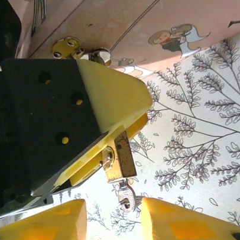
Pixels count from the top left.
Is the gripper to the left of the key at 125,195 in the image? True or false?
True

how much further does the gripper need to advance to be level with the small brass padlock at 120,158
The small brass padlock at 120,158 is 2.5 centimetres ahead.

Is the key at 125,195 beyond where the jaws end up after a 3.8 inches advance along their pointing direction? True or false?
False

